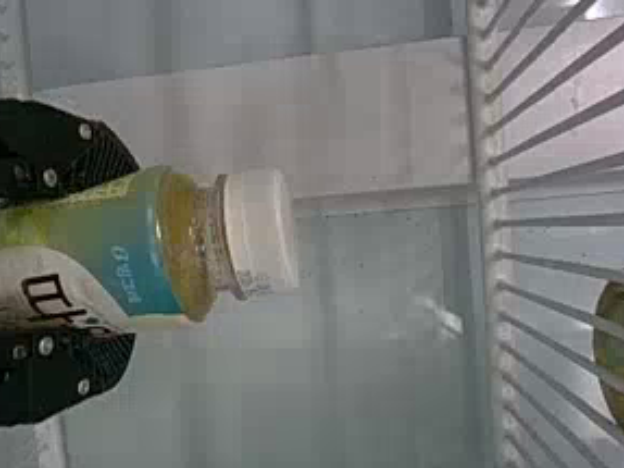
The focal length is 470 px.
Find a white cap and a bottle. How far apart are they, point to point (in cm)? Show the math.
White cap: at (257, 196), depth ≈ 14.2 cm
Bottle: at (114, 260), depth ≈ 13.5 cm
Gap across the image ≈ 4.5 cm
Depth gap = 14.2 − 13.5 = 0.7 cm
Total distance = √(gap across the image² + depth gap²) = √(4.5² + 0.7²) = 4.6 cm
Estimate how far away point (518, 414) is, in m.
0.246
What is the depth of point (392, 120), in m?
0.273
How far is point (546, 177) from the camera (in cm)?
19.4
